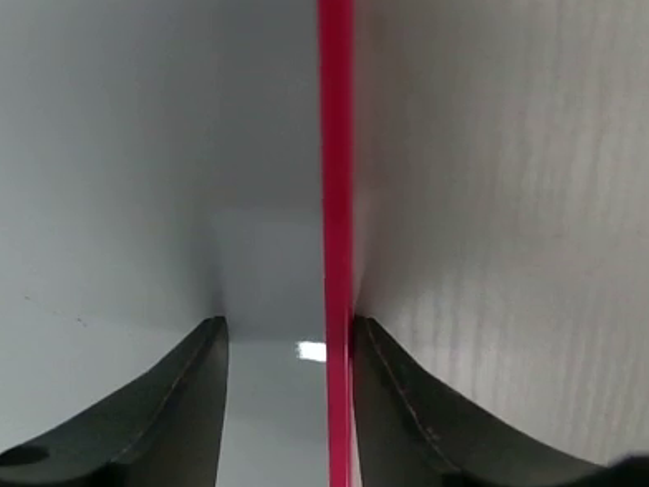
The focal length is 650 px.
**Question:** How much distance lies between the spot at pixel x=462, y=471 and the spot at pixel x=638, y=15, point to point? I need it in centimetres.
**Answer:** 8.5 cm

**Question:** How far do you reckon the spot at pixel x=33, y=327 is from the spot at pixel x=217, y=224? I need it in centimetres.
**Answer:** 6.2 cm

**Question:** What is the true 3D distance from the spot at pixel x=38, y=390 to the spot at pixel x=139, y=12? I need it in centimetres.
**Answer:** 11.0 cm

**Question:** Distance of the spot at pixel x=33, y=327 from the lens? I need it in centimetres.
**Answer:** 16.3 cm

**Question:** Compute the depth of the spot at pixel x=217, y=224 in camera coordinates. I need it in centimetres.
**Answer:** 14.1 cm

